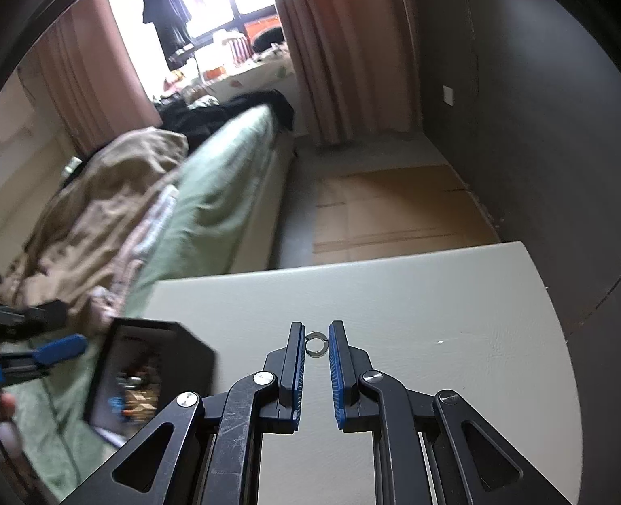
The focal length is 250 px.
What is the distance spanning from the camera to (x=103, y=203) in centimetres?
39.9

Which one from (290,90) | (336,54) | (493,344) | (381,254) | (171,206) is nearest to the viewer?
(493,344)

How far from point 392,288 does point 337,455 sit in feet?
0.456

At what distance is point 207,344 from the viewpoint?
0.210m

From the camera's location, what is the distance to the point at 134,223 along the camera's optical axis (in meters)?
0.389

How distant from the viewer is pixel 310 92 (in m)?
1.163

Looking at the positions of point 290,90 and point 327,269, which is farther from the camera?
point 290,90

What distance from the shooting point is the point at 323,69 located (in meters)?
1.056

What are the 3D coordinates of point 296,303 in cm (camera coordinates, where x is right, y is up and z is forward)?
(-1.2, -4.5, 21.8)

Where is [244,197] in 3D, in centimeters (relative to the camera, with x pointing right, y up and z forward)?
(-18.0, 15.3, 66.2)

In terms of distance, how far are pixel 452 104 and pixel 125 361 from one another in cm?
127.9

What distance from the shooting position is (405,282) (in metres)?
0.202

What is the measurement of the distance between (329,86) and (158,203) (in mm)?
1139

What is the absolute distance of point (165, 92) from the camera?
1635mm

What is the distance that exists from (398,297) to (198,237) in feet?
1.221

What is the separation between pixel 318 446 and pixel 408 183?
3.545 feet

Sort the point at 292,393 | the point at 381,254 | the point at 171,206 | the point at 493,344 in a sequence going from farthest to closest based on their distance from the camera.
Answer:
the point at 381,254, the point at 171,206, the point at 493,344, the point at 292,393

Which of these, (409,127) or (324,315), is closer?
(324,315)

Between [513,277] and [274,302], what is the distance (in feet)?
0.735

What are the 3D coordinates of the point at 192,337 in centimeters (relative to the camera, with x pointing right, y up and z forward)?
(-9.4, -6.6, 17.4)

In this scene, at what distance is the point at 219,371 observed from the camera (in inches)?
7.41

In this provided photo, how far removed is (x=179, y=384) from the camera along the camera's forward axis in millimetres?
147

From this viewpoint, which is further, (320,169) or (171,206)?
(320,169)
